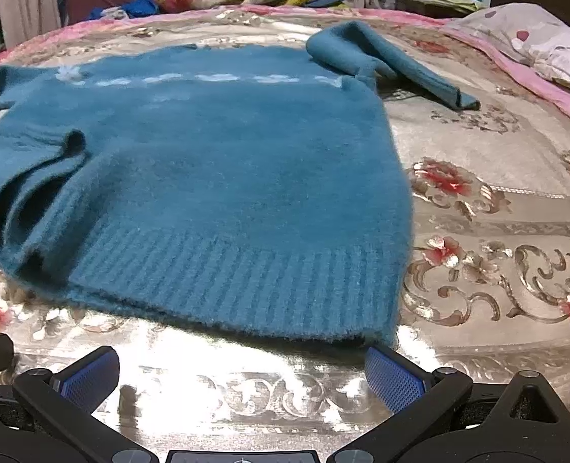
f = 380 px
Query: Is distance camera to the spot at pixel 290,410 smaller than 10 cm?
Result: no
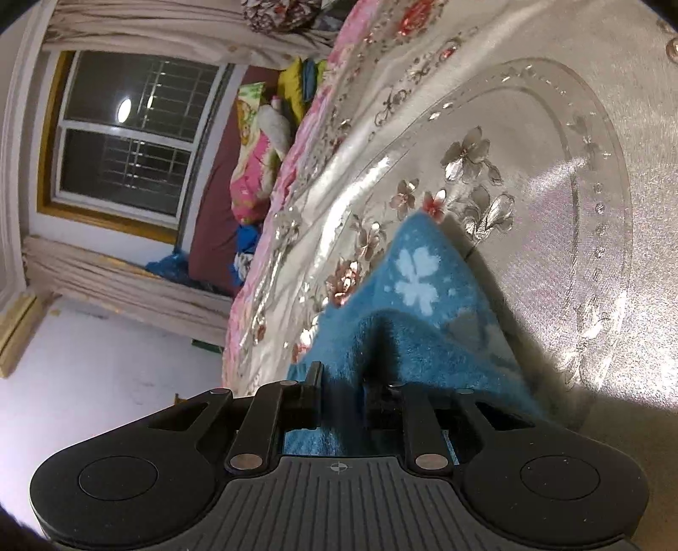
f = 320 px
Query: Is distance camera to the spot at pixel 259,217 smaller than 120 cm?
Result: no
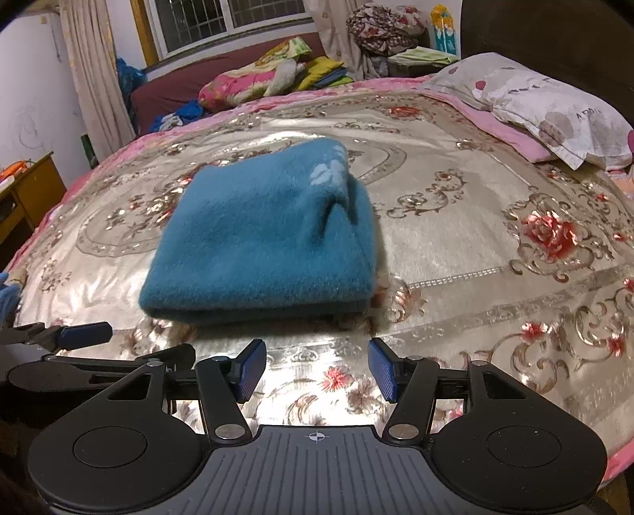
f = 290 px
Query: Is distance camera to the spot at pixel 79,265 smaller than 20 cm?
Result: no
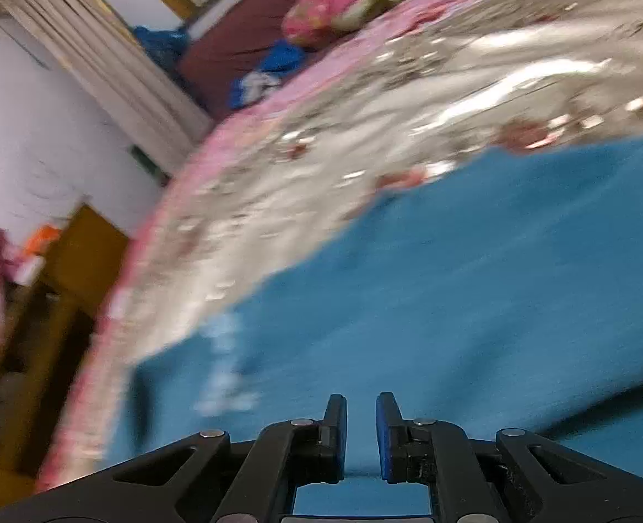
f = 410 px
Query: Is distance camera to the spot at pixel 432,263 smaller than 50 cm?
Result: yes
